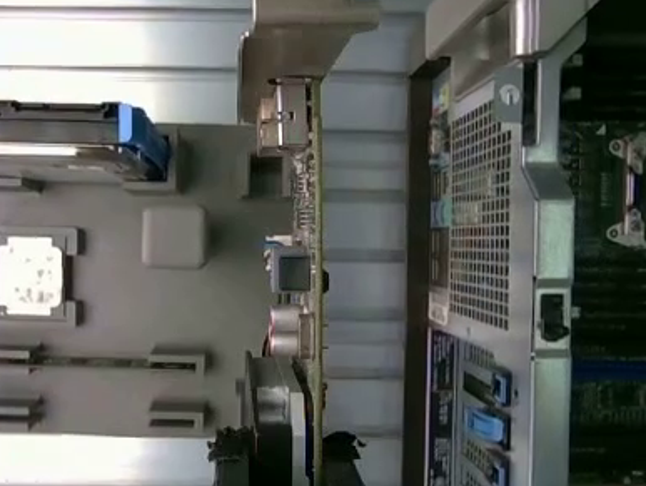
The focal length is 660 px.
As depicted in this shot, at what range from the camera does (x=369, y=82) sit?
0.445 metres

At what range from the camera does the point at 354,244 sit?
17.50 inches

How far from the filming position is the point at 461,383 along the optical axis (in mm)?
429

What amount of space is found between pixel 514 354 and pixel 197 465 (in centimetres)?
23.8

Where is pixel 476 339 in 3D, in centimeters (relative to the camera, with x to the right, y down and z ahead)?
(7.9, 5.1, 35.1)

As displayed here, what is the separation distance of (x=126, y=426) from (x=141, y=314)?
7.5 centimetres

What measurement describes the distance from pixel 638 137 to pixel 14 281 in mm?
411

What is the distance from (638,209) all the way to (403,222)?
0.150 meters

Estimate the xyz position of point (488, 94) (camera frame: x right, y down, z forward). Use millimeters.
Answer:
(81, -74, 339)

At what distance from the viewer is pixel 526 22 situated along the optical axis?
0.291 meters

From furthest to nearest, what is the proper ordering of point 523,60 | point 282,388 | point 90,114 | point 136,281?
point 136,281 > point 523,60 > point 90,114 > point 282,388

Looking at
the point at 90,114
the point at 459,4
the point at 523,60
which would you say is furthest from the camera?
the point at 459,4

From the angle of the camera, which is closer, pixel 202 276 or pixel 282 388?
pixel 282 388

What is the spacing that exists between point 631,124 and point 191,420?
34.1 cm

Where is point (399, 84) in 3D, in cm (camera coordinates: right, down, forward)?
(5.0, -10.5, 44.6)

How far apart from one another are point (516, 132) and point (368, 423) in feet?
0.752

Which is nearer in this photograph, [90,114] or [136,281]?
[90,114]

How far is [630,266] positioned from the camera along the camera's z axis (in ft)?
1.468

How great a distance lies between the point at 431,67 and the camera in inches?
16.15

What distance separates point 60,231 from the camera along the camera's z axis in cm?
40.7

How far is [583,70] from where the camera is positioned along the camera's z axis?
43.8 centimetres

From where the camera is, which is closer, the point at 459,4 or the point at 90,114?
the point at 90,114

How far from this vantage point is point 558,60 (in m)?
0.302
